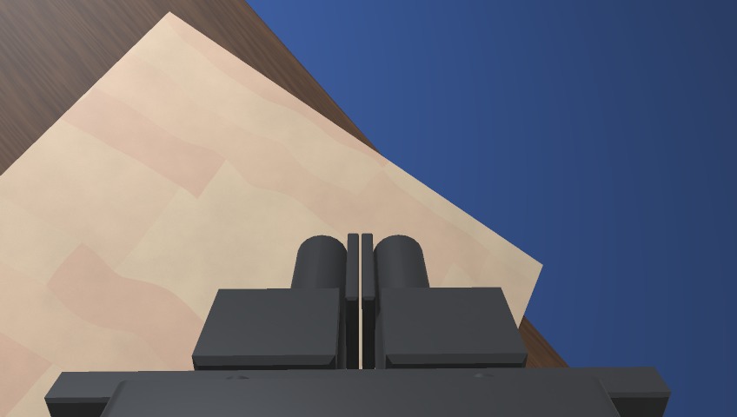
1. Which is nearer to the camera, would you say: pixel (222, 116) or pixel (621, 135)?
Pixel (222, 116)
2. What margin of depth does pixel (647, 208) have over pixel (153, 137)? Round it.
About 1.2 meters
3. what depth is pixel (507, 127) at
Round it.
About 1.5 meters
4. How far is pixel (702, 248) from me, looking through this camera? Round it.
About 1.6 meters
